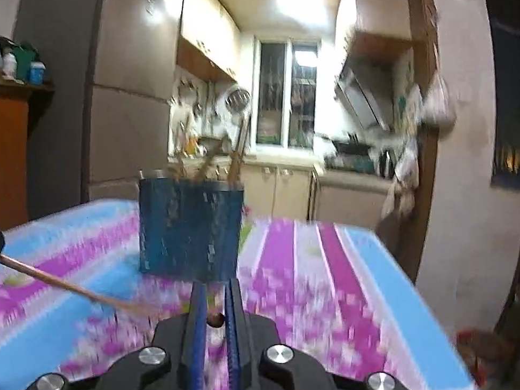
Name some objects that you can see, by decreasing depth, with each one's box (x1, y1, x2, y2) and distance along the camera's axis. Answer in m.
1. range hood: [337, 65, 390, 134], 2.451 m
2. white plastic bag: [395, 138, 420, 190], 1.417 m
3. white plastic bag: [420, 47, 457, 130], 1.192 m
4. blue utensil holder: [139, 171, 244, 283], 0.425 m

